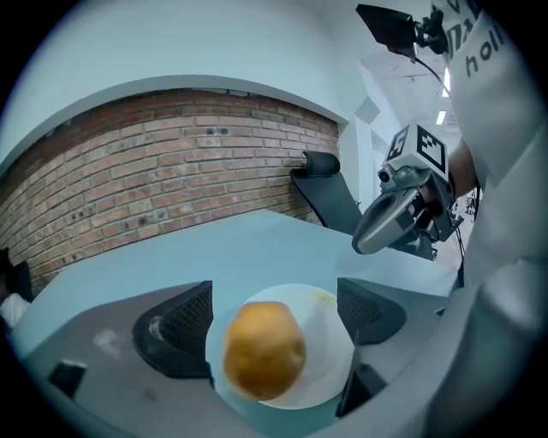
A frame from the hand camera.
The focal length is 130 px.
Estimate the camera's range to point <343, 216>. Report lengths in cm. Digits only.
77.9
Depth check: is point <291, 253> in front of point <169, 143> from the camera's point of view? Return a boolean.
True
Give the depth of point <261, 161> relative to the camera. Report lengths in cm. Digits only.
70.9
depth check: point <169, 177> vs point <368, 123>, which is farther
point <368, 123>
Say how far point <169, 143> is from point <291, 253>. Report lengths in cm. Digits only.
68.0
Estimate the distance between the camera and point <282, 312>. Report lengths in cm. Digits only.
10.1
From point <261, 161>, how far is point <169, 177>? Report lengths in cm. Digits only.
48.2
